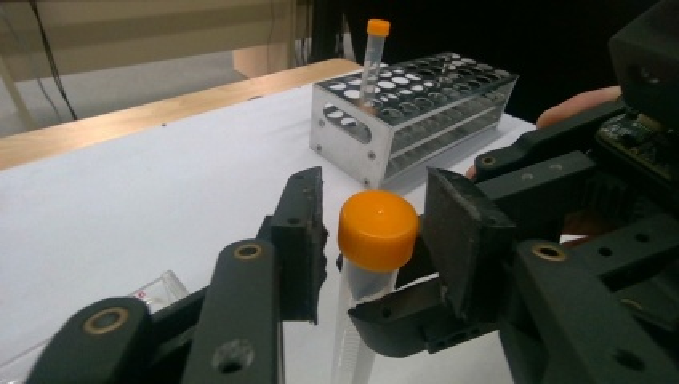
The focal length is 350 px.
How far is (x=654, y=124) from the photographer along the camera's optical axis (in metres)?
0.113

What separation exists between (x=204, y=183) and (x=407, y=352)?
265 mm

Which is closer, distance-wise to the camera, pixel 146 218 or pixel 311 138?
pixel 146 218

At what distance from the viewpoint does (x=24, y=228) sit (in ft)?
0.843

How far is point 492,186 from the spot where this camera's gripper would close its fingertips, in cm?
4.7

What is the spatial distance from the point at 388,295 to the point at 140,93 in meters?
2.192

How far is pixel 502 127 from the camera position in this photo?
1.542ft

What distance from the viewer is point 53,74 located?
120.1cm

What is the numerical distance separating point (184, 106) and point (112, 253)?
0.912 feet

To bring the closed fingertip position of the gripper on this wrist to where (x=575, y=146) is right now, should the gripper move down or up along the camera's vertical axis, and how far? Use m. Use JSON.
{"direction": "up", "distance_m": 0.025}

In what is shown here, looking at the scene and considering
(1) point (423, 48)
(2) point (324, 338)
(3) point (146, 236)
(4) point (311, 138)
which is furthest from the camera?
(1) point (423, 48)

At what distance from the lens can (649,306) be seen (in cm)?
8.2

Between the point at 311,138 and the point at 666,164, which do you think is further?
the point at 311,138

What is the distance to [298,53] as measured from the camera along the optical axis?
5.943 feet

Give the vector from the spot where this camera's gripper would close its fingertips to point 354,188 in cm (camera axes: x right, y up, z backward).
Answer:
(0.6, 1.1, -22.3)

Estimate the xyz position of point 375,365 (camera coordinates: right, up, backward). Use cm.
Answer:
(2.2, -10.3, -20.5)

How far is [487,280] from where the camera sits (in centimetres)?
7.3

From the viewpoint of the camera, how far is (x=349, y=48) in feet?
5.188

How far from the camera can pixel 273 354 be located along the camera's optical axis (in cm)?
4.8

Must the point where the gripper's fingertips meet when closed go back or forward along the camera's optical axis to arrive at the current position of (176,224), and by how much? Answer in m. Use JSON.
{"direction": "forward", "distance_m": 0.161}

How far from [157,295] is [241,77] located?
226.6 cm

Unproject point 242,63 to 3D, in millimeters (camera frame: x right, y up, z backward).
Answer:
(-600, 802, -2158)

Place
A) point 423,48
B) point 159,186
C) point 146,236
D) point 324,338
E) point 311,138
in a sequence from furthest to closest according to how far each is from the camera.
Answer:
point 423,48
point 311,138
point 159,186
point 146,236
point 324,338

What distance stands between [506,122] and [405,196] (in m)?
0.248

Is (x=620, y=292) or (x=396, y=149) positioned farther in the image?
(x=396, y=149)

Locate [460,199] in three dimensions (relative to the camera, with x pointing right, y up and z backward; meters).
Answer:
(0.027, -0.002, -0.079)

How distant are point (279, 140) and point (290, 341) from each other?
0.235 m
